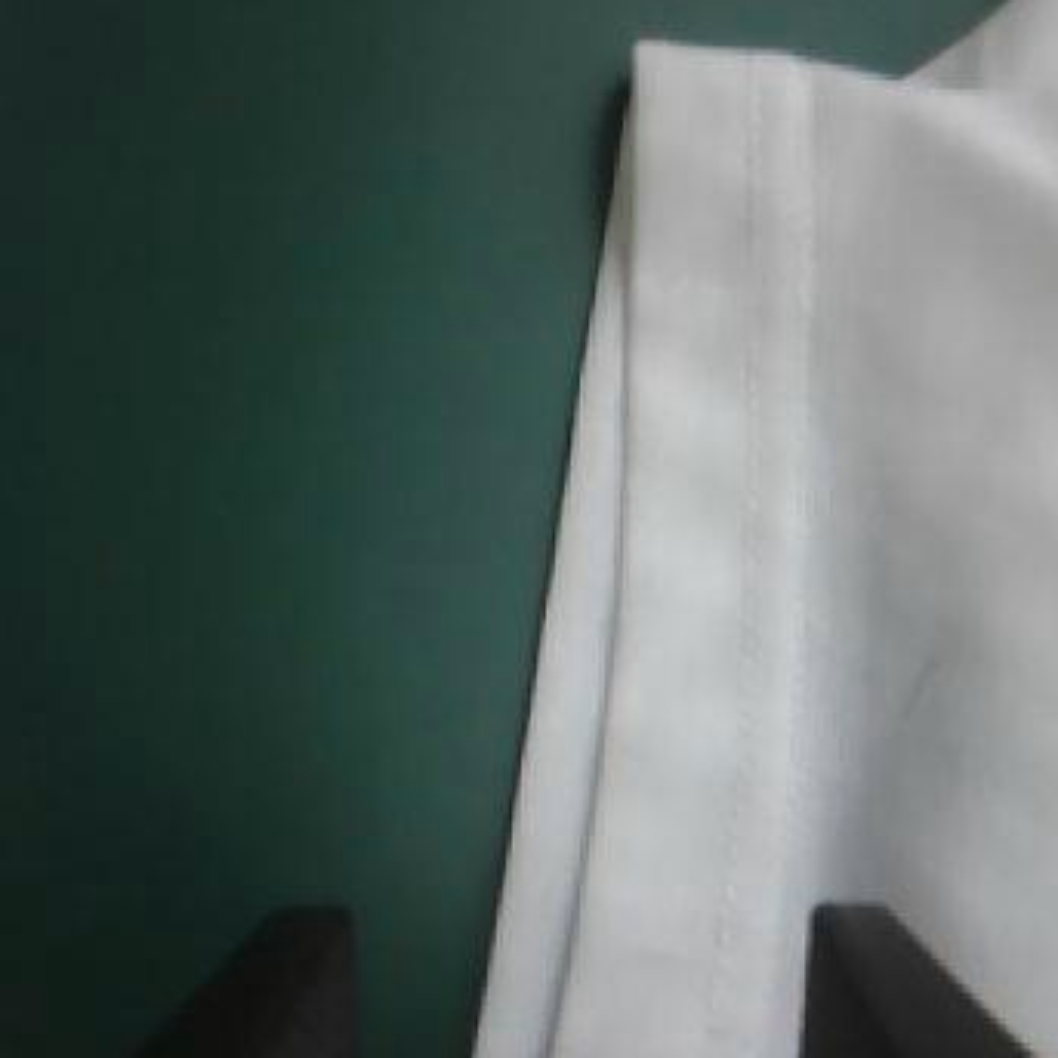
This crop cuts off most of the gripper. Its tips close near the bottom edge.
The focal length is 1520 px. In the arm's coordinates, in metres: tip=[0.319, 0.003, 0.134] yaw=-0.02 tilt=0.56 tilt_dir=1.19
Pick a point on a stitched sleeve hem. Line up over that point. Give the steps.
Stitched sleeve hem: at (760, 566)
Where the gripper would land: (495, 971)
Gap right in the image ≈ 0.032 m
Gap up in the image ≈ 0.046 m
Image right, in the arm's axes = (cos(yaw), sin(yaw)) = (cos(-0.02), sin(-0.02)) = (1.000, -0.020)
Image up, in the arm's axes = (-sin(yaw), cos(yaw)) = (0.020, 1.000)
Move = gap right · image right + gap up · image up = 0.032 · (1.000, -0.020) + 0.046 · (0.020, 1.000) = (0.033, 0.045) m
Target = tip + move = (0.319, 0.003) + (0.033, 0.045) = (0.352, 0.048) m
Length of the move = √(0.033² + 0.045²) = 0.056 m
Lined up before moving (within 0.02 m)? 0.056 ≥ 0.02, so no
